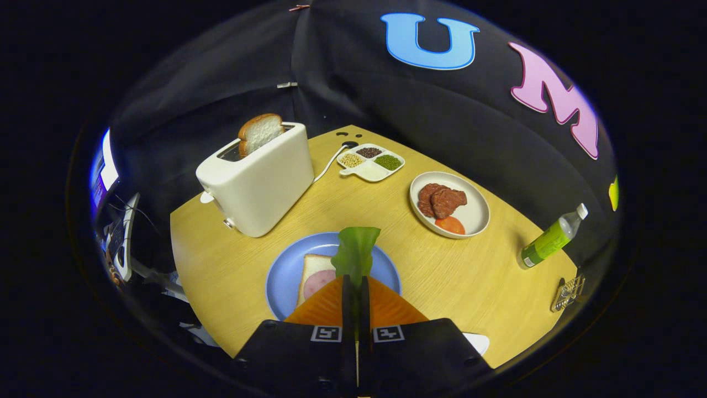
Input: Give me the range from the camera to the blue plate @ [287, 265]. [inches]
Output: ~10.0 in
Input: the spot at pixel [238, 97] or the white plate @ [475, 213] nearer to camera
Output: The white plate @ [475, 213]
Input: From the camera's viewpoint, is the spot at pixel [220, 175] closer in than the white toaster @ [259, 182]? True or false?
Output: True
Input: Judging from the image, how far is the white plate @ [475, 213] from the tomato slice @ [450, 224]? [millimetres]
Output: ~95 mm
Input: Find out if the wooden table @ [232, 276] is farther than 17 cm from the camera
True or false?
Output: True
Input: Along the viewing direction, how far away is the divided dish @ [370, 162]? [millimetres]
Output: ~464 mm
